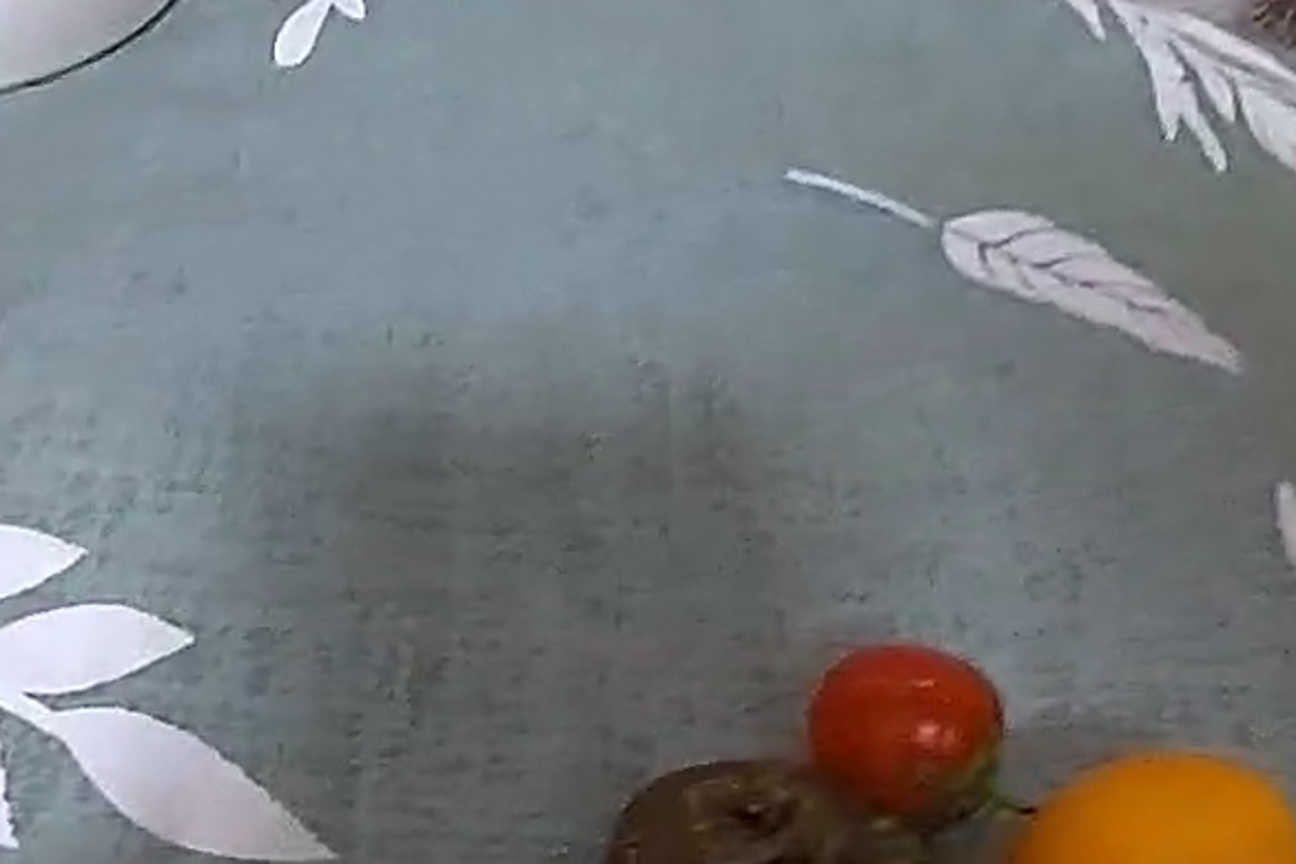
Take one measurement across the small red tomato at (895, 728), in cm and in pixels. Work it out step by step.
Physical size ~ 2.7 cm
Opposite edges: (808, 699), (997, 762)
Size in pixels = sqrt((997 - 808)**2 + (762 - 699)**2) = 199 px
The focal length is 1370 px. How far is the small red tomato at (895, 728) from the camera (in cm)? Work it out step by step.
Depth = focal length * physical size / size in pixels = 1370 * 2.7 / 199 = 18.6 cm
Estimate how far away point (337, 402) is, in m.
0.23
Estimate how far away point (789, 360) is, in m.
0.26
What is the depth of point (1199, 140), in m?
0.37
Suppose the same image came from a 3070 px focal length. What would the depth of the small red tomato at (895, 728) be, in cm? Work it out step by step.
Depth = focal length * physical size / size in pixels = 3070 * 2.7 / 199 = 41.7 cm
